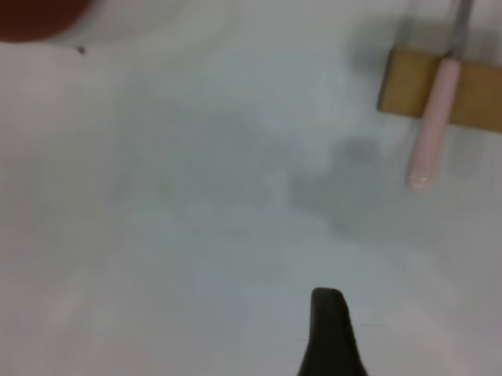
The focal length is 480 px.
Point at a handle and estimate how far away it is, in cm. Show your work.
Position in the image: (426, 158)
Opposite edges: (419, 190), (448, 58)
Apparent size = sqrt((448 - 419)^2 + (190 - 58)^2) = 135 px
True size ≈ 6.6 cm
Depth = focal length * true size / apparent size = 480 * 6.6 / 135 = 23.5 cm
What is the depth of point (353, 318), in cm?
29.6
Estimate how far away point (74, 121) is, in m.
0.305
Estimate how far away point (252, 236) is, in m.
0.298
